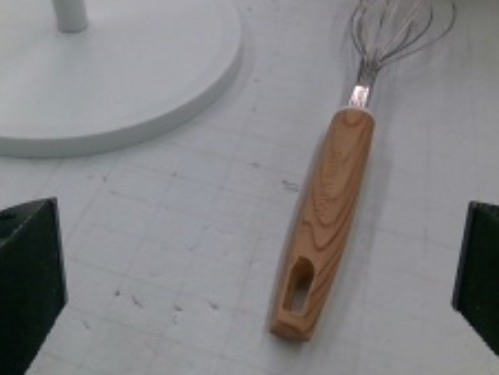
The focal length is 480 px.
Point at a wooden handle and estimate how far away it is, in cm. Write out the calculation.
Position in the image: (316, 237)
Opposite edges: (297, 215), (347, 232)
Size in pixels = sqrt((347 - 297)**2 + (232 - 215)**2) = 53 px
True size ~ 2.2 cm
Distance from the camera = focal length * true size / size in pixels = 480 * 2.2 / 53 = 19.9 cm
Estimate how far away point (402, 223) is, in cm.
22.1
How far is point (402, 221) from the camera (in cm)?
22.2
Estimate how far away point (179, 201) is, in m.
0.23
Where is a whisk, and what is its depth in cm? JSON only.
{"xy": [405, 9], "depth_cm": 35.4}
